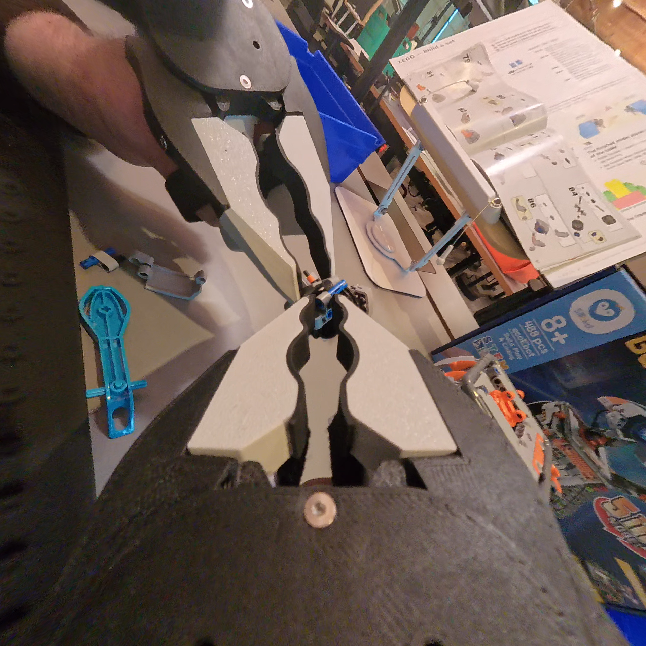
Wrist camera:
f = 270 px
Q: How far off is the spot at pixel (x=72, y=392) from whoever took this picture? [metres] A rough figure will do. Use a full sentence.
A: The spot at pixel (x=72, y=392) lies at roughly 0.14 metres from the camera.
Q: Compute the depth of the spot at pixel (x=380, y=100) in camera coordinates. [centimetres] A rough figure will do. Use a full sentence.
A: From the viewpoint of this photo, the spot at pixel (x=380, y=100) is 196 centimetres away.
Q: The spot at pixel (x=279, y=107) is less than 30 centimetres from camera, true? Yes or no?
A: Yes
